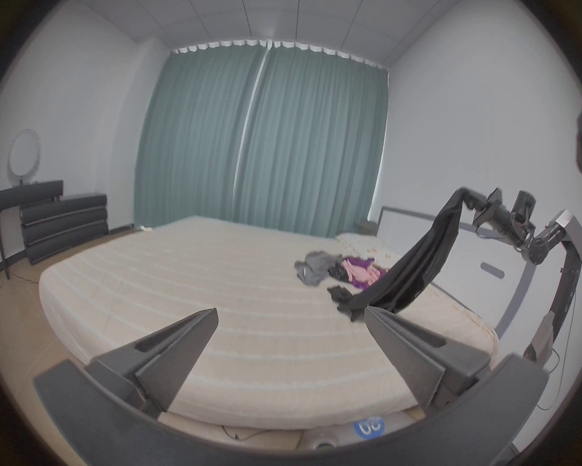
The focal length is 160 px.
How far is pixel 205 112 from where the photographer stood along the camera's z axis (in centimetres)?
155.0

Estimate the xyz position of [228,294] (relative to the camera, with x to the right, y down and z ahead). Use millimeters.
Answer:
(-221, 218, 523)

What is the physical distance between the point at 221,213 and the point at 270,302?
5.292 feet

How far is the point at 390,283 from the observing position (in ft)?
1.285

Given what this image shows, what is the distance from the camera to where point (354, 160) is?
1776mm

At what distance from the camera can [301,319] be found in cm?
47.6

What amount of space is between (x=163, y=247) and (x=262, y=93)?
77.20 inches

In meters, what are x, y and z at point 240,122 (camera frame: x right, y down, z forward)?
(-0.595, -1.303, 1.612)

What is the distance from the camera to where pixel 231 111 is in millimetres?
1571

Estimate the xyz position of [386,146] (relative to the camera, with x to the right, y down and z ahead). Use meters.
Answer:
(1.166, -1.064, 1.636)

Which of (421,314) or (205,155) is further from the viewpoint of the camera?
(205,155)

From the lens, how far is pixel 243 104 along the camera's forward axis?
1559 mm

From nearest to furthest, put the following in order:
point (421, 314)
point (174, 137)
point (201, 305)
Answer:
point (201, 305) < point (421, 314) < point (174, 137)

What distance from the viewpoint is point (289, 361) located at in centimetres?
32.2

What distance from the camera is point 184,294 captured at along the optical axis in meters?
0.460

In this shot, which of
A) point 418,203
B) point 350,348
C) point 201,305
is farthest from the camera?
point 418,203

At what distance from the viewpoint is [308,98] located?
5.136ft

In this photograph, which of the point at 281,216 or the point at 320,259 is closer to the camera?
the point at 320,259

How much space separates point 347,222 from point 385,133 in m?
1.280

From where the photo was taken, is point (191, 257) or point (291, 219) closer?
point (191, 257)

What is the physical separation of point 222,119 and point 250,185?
0.915 m

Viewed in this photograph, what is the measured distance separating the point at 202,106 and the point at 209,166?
82.4cm

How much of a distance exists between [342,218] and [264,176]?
1078 mm
